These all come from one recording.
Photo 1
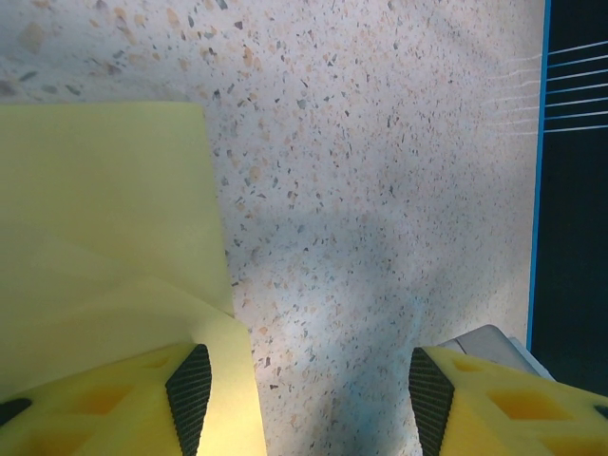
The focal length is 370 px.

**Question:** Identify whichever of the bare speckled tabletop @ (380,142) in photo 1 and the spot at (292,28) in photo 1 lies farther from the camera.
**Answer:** That would be the bare speckled tabletop @ (380,142) in photo 1.

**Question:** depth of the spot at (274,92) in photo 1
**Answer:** Depth: 11.8 cm.

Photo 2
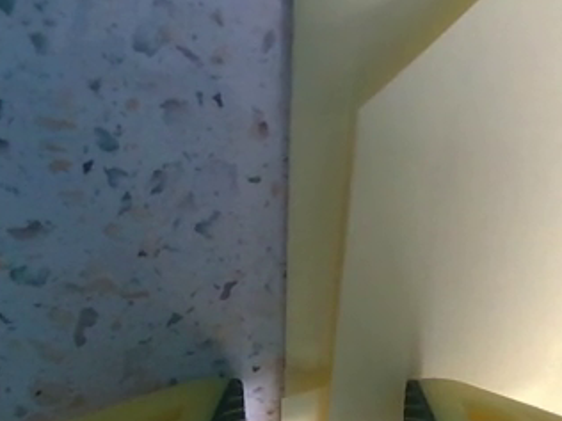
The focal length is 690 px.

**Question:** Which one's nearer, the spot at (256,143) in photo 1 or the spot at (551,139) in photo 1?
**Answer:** The spot at (256,143) in photo 1 sits closer.

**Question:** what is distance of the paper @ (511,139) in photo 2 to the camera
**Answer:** Its depth is about 9.2 cm.

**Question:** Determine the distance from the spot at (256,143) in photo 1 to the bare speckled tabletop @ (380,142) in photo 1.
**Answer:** Around 7.6 cm.

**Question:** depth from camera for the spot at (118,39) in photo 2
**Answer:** It's about 7.0 cm away.

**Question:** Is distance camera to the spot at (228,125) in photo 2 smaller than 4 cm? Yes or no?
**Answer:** no

